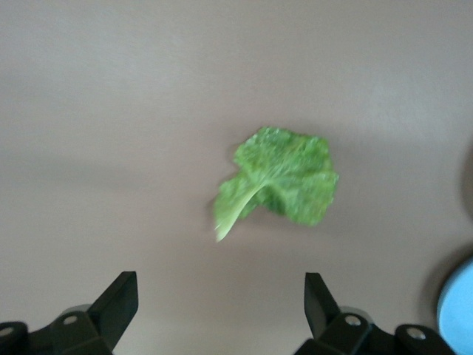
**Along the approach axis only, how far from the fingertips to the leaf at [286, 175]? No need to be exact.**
0.19 meters.

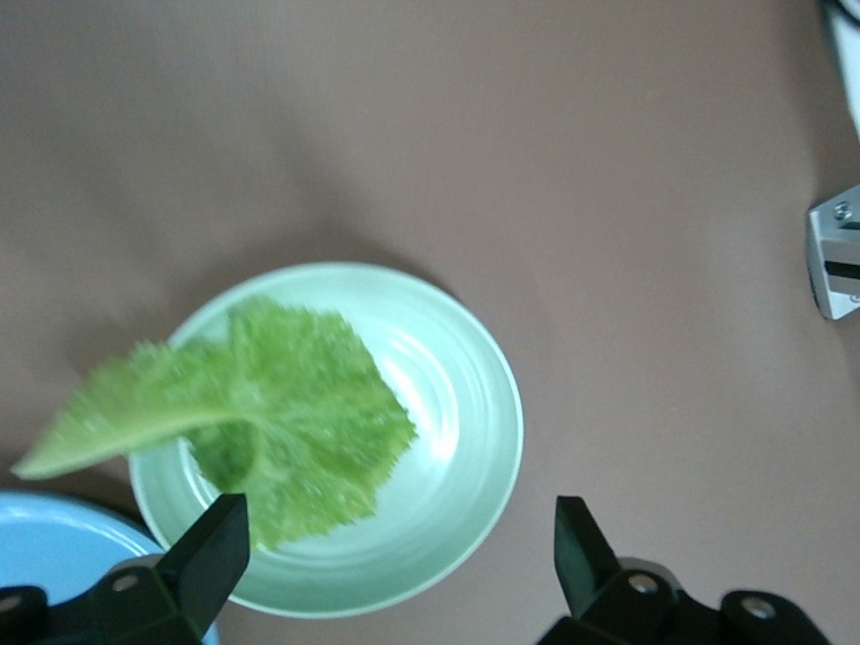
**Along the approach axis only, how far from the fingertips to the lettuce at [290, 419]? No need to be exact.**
0.10 meters.

